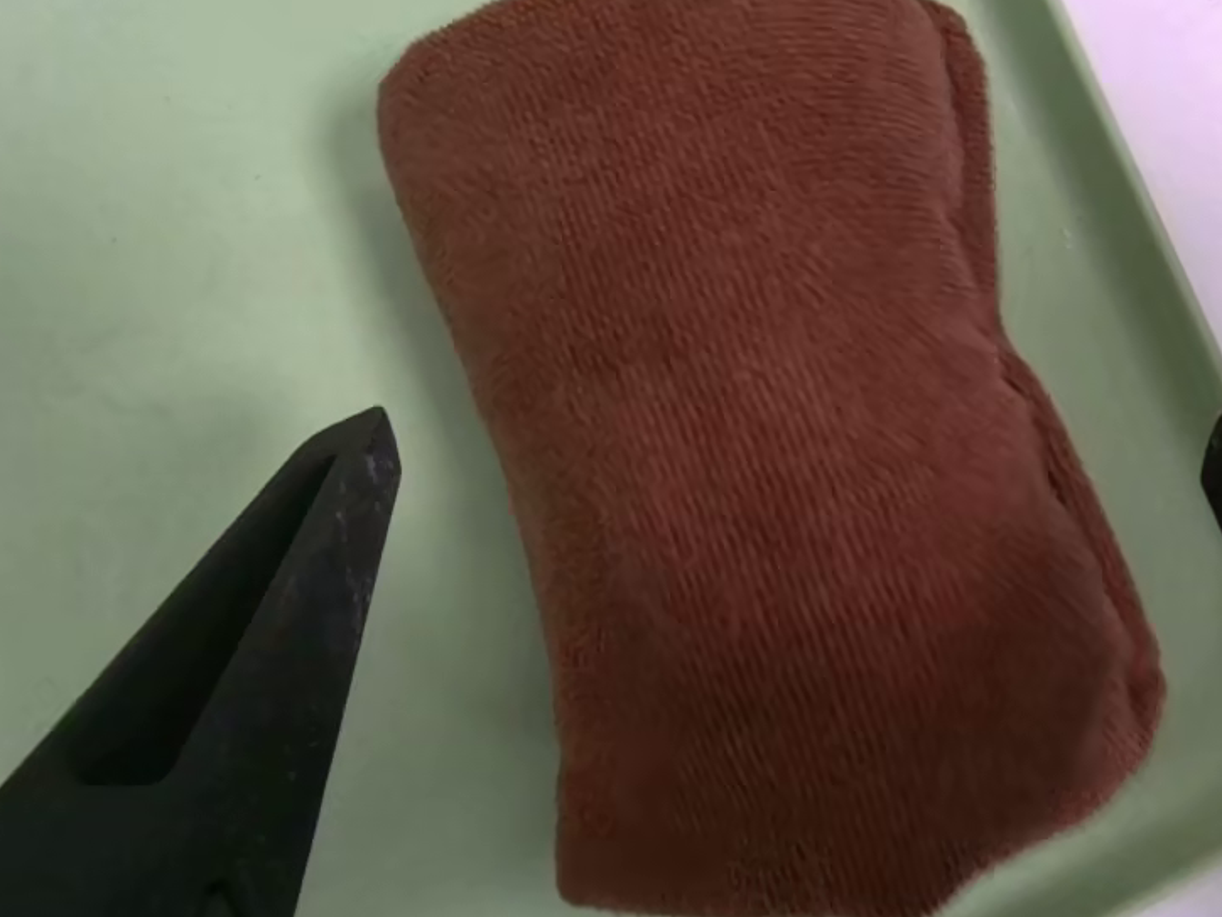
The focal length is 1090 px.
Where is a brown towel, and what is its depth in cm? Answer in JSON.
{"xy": [854, 657], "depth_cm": 12.4}
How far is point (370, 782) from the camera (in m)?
0.173
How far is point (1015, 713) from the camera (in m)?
0.128
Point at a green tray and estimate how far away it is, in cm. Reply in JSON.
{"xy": [29, 269], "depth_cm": 17.1}
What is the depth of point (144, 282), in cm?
17.4
